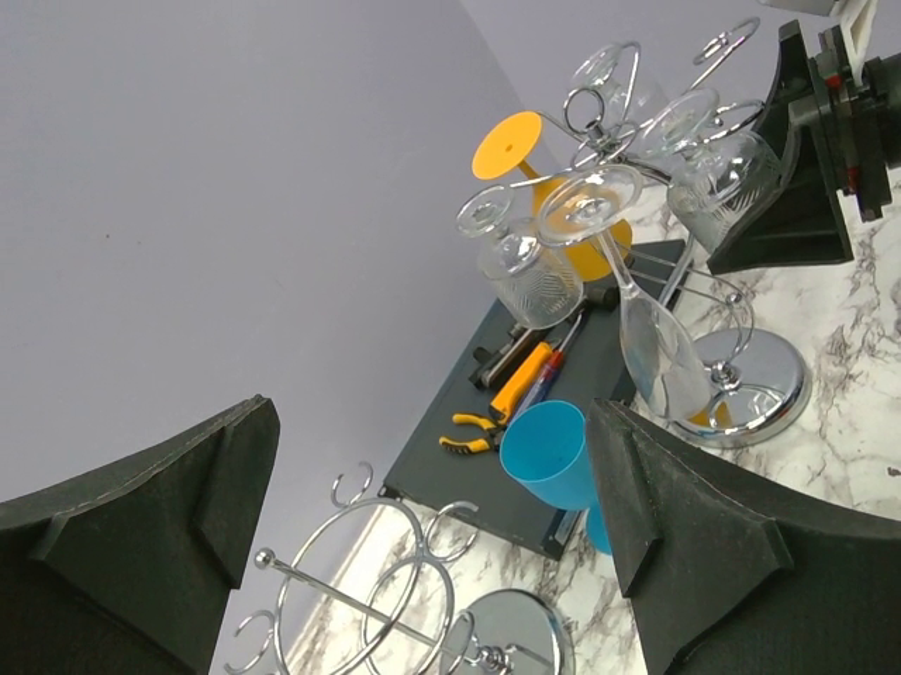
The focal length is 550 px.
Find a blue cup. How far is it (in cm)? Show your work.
Pixel: (542, 446)
Endpoints: (537, 405), (553, 505)
Apparent span = sqrt((553 - 537)**2 + (505 - 405)**2) = 101 px
Actual span ~ 9.0 cm
Depth = focal length * actual span / apparent span = 550 * 9.0 / 101 = 49.0 cm
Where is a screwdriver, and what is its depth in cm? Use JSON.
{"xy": [555, 359], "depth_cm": 70.2}
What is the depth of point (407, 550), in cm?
72.6
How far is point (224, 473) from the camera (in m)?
0.120
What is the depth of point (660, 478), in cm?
10.4
